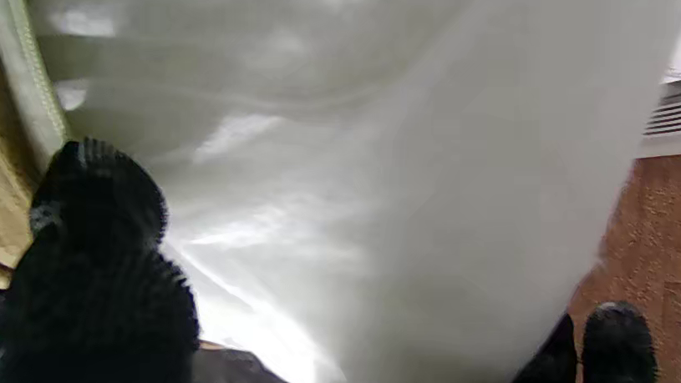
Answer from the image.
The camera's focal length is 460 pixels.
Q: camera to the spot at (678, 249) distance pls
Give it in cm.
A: 35.2 cm.
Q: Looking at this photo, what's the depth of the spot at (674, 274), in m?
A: 0.346 m.
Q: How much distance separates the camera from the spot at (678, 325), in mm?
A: 331 mm.
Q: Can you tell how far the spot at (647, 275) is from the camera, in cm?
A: 36.2 cm.
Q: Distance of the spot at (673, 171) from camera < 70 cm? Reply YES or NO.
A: YES.
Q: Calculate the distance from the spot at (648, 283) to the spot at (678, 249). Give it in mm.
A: 38 mm.
